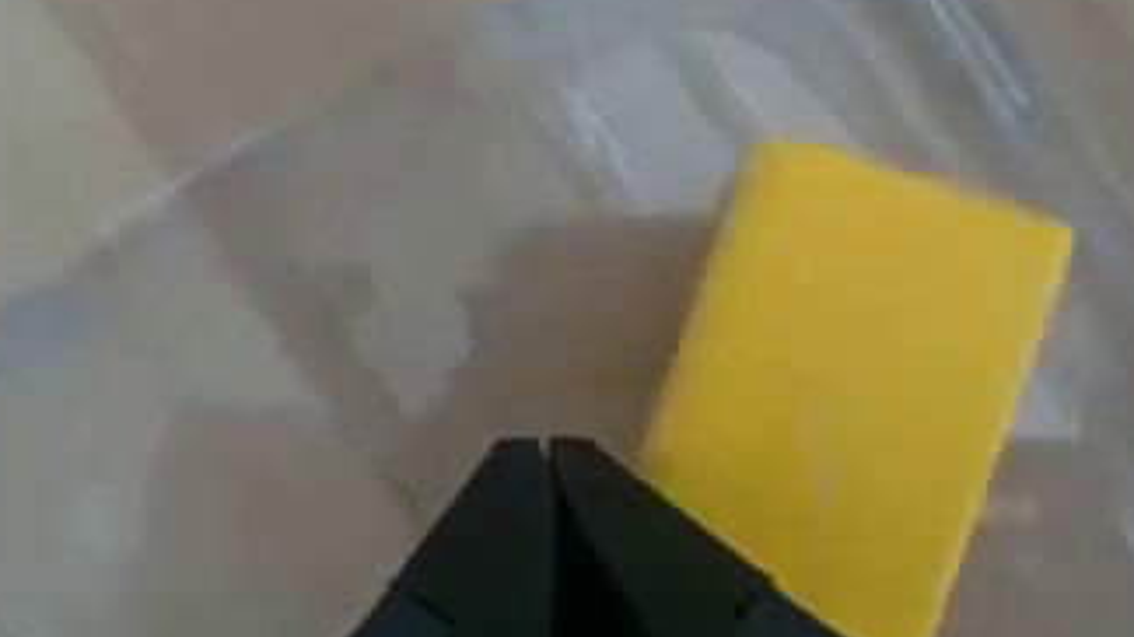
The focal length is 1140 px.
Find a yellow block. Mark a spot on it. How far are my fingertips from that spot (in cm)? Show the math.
Where the fingertips would meet: pixel (559, 481), depth ≈ 10.9 cm
Yellow block: pixel (869, 313), depth ≈ 9.7 cm
Forward = object depth − fingertip depth = 9.7 − 10.9 = -1.2 cm
Right of the fingertips ≈ 2.5 cm
Down from the fingertips ≈ -1.6 cm
Distance = √(forward² + right² + down²) = √((-1.2)² + 2.5² + (-1.6)²) = 3.2 cm
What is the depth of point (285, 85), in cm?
12.0
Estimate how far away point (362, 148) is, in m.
0.12
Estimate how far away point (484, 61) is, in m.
0.12
